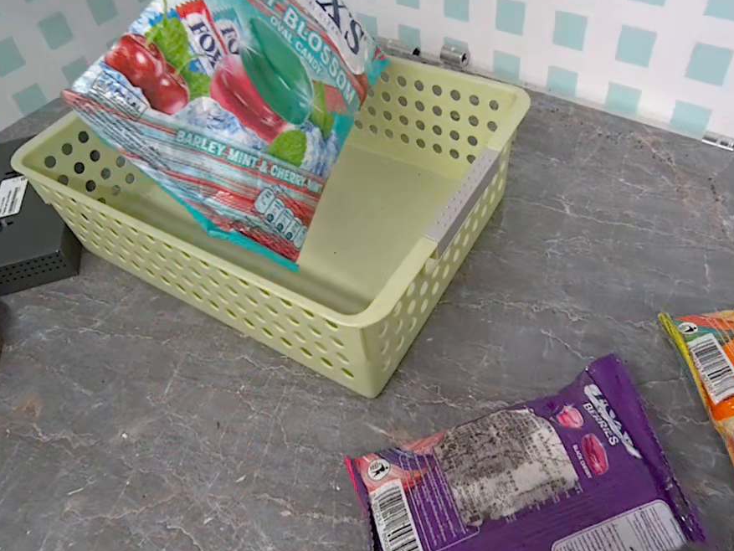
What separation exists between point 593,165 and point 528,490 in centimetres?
27.7

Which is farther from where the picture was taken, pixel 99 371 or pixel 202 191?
pixel 99 371

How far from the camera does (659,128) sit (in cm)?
46.6

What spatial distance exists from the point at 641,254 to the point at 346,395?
22.4 centimetres

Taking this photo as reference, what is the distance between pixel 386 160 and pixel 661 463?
11.80 inches

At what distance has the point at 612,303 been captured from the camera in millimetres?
361

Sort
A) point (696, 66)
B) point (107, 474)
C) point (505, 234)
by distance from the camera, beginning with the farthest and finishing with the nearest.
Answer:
point (696, 66) > point (505, 234) > point (107, 474)

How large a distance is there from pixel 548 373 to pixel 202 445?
0.209m

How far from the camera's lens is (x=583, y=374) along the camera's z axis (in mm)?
312

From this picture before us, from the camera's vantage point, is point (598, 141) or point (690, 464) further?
point (598, 141)

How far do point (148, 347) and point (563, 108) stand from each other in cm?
39.1

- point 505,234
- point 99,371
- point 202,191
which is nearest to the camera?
point 202,191

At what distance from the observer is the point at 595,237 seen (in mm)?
399

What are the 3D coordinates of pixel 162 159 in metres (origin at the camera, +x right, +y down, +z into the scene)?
(-0.091, -0.049, 0.259)

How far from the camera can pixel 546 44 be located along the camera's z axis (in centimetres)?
53.5

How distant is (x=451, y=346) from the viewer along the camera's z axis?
0.355m

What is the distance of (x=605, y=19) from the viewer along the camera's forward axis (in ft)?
1.594

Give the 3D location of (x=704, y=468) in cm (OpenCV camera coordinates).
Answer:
(18.0, 9.6, 28.9)

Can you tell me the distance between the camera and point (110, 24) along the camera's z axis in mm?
684

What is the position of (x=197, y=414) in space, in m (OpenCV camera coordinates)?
(-0.101, 0.078, 0.347)

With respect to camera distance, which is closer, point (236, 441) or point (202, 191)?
point (202, 191)

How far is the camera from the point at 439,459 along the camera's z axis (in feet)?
0.928

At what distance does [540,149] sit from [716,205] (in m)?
0.140
